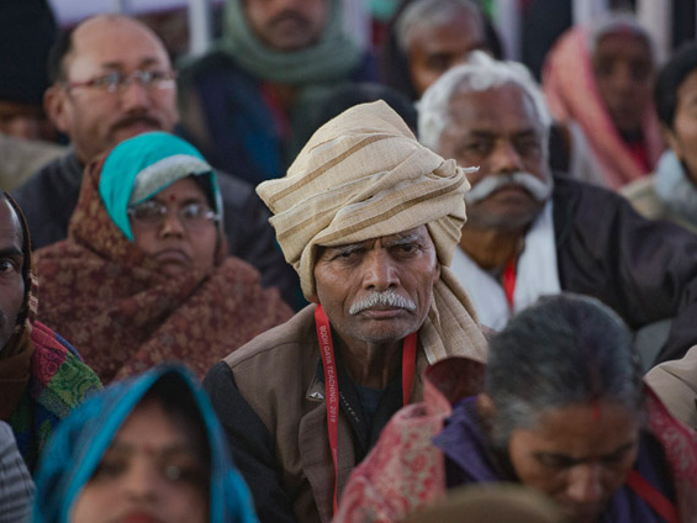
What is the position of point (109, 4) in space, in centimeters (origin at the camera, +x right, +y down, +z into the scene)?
(-134, -144, 1669)

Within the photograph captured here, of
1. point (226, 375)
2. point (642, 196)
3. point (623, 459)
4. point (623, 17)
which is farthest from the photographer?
point (623, 17)

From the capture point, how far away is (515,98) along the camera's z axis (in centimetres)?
1225

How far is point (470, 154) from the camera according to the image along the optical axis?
12183 millimetres

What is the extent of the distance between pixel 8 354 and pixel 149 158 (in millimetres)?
2777

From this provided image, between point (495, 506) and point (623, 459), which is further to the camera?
point (623, 459)

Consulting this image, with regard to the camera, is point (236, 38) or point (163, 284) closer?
point (163, 284)

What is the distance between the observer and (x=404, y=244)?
8.83 meters

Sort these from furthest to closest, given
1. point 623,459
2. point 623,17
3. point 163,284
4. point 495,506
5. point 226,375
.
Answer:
point 623,17 > point 163,284 > point 226,375 > point 623,459 > point 495,506

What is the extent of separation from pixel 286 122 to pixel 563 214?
3.63 metres

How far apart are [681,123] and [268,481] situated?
606 centimetres

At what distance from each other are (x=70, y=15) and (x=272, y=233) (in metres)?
4.38

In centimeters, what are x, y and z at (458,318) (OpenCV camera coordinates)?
(33, 17, 898)

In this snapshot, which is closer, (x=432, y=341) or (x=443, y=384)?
(x=443, y=384)

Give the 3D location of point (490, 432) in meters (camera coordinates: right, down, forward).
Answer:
(0.31, 0.38, 6.56)

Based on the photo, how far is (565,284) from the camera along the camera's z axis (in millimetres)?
11921

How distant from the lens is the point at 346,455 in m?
8.34

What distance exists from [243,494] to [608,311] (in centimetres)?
91

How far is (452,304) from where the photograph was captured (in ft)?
29.7

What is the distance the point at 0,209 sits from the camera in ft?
27.3

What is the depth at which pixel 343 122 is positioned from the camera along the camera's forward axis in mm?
9110

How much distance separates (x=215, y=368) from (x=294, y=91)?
7244 mm

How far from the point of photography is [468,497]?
5256 mm
